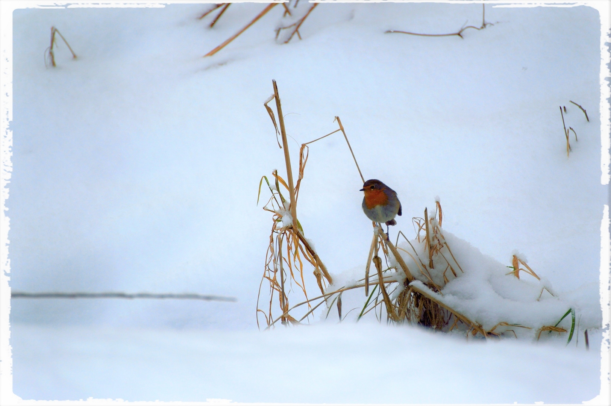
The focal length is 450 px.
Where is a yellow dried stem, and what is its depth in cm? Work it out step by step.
Location: (451, 311)
Edge pixels: (412, 285), (487, 336)
Apparent size = √((487 - 412)² + (336 - 285)²) = 91 px
Real size ≈ 20.2 cm
Depth = focal length · real size / apparent size = 450 · 20.2 / 91 = 99.9 cm
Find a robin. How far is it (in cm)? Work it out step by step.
Location: (381, 203)
Edge pixels: (368, 180), (392, 224)
Apparent size = √((392 - 368)² + (224 - 180)²) = 50 px
Real size ≈ 13.4 cm
Depth = focal length · real size / apparent size = 450 · 13.4 / 50 = 120.6 cm
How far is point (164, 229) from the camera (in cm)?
165.9
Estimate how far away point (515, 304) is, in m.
1.03
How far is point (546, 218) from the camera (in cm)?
151.6
